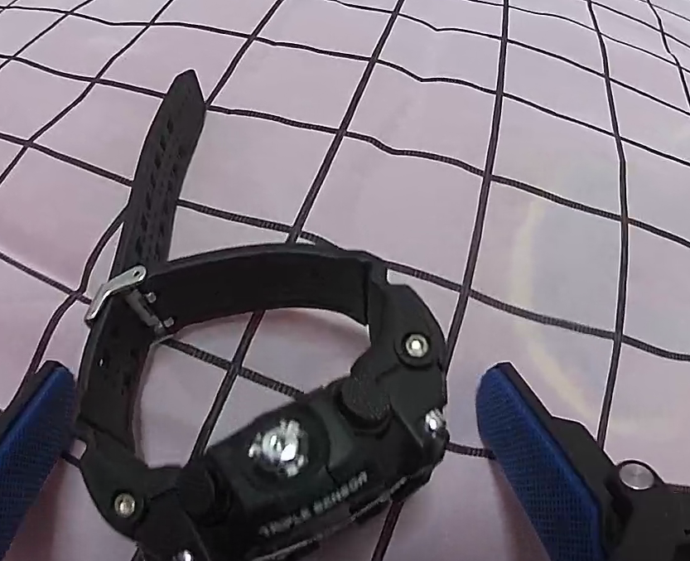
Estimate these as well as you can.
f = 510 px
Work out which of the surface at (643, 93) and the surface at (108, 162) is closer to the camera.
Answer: Closer: the surface at (108, 162)
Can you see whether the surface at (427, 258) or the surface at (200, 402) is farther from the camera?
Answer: The surface at (427, 258) is the farther one.
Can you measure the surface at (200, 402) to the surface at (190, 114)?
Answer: Looks like 8.5 centimeters.
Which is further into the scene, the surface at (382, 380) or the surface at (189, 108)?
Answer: The surface at (189, 108) is the farther one.
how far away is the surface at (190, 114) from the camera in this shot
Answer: Maybe 14.0 centimeters.
